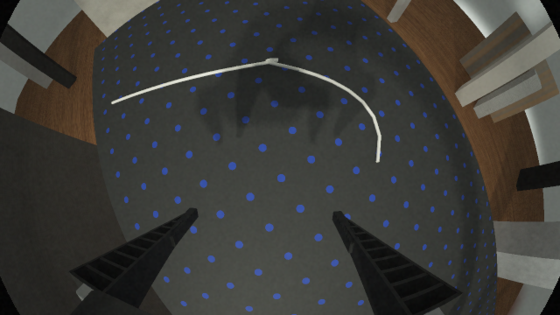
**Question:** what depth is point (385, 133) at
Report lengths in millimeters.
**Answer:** 205 mm

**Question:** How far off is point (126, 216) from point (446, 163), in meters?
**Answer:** 0.446 m

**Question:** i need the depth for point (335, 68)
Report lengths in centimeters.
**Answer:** 21.8 cm

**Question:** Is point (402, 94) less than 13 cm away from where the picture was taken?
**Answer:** no

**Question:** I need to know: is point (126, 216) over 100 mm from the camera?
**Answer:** yes

